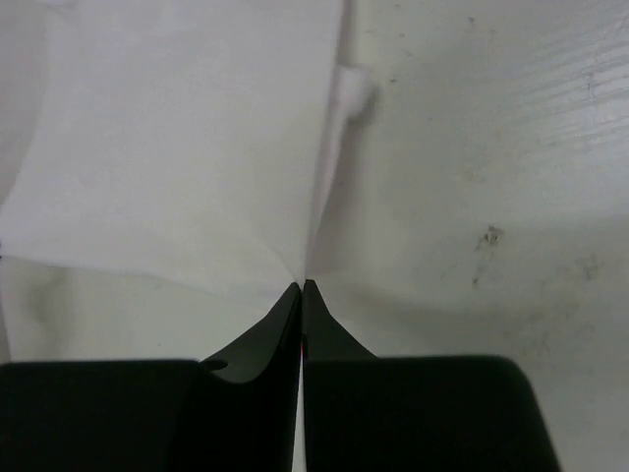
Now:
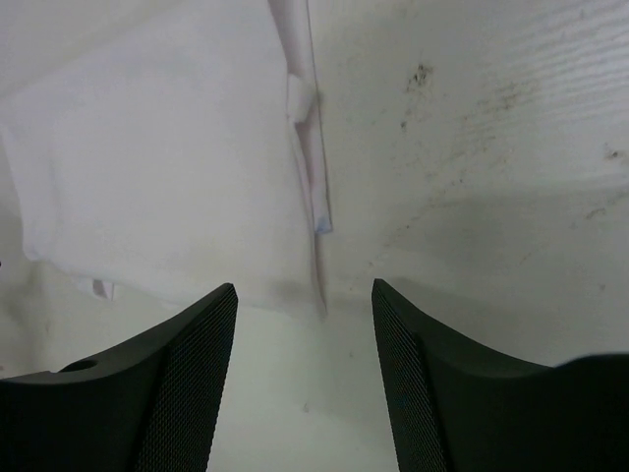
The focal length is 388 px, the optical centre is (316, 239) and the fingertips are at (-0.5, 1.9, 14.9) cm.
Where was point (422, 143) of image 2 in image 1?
[497, 303]
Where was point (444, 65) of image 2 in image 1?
[517, 229]
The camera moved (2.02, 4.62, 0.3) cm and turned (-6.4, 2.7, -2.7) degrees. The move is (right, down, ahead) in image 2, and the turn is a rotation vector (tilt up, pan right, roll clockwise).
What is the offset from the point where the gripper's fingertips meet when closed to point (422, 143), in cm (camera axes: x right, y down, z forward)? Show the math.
Match in image 1: (497, 303)
Lens distortion: small
With the camera's turn undone = (497, 303) rotated by (6.4, -2.7, 2.7) degrees = (471, 266)
Parallax in y = 266 − 143 = 123 px
Pixels from centre = 266 − 239 = 27 px
Depth = (focal length × move down − pixels from centre × move ahead) / parallax = (388 × 4.62 − 27 × 0.3) / 123 = (1792.56 − 8.1) / 123 = 1784.46 / 123 = 14.5 cm
Right of the camera = (x − centre x) × depth / focal length = (422 − 316) × 14.5 / 388 = 4.0 cm
Down from the camera = (y − centre y) × depth / focal length = (143 − 239) × 14.5 / 388 = -3.6 cm
Offset = (right, down, depth) − fingertips = (4.0, -3.6, 14.5) − (-0.5, 1.9, 14.9) = (4.5, -5.5, -0.4) cm
Between the fingers? no
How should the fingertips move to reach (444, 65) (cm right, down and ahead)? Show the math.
Match in image 1: (517, 229)
Lens distortion: small
With the camera's turn undone = (517, 229) rotated by (6.4, -2.7, 2.7) degrees = (497, 195)
Parallax in y = 195 − 65 = 130 px
Pixels from centre = 195 − 239 = -44 px
Depth = (focal length × move down − pixels from centre × move ahead) / parallax = (388 × 4.62 − (-44) × 0.3) / 130 = (1792.56 − (-13.2)) / 130 = 1805.76 / 130 = 13.9 cm
Right of the camera = (x − centre x) × depth / focal length = (444 − 316) × 13.9 / 388 = 4.6 cm
Down from the camera = (y − centre y) × depth / focal length = (65 − 239) × 13.9 / 388 = -6.2 cm
Offset = (right, down, depth) − fingertips = (4.6, -6.2, 13.9) − (-0.5, 1.9, 14.9) = (5.1, -8.1, -1.0) cm
Between the fingers? no
